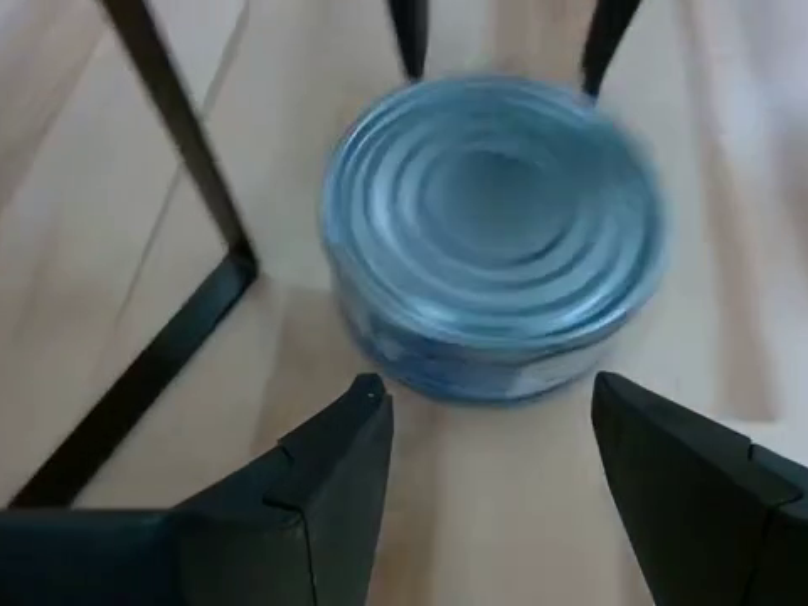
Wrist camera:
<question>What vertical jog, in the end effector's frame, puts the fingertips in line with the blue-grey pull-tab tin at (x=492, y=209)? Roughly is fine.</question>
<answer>0.03m up</answer>
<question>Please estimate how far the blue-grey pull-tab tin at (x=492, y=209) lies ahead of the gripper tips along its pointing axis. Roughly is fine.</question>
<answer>Around 0.03m</answer>
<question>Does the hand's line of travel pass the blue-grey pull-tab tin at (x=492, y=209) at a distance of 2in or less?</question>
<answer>Yes</answer>
